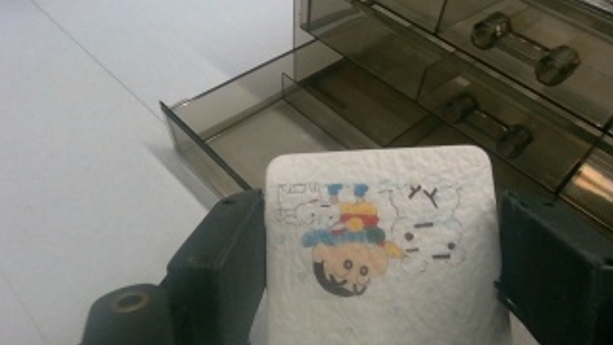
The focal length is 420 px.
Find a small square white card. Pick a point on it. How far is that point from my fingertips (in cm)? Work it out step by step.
Where the fingertips would meet: at (378, 220), depth ~ 11.2 cm
Small square white card: at (387, 317), depth ~ 8.5 cm
Ahead = object depth - fingertip depth = 8.5 - 11.2 = -2.7 cm
Right of the fingertips ~ 0.0 cm
Down from the fingertips ~ 1.8 cm
Total distance = sqrt(ahead**2 + right**2 + down**2) = sqrt((-2.7)**2 + 0.0**2 + 1.8**2) = 3.2 cm
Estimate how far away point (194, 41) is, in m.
0.26
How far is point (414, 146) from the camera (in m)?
0.21
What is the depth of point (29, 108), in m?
0.21
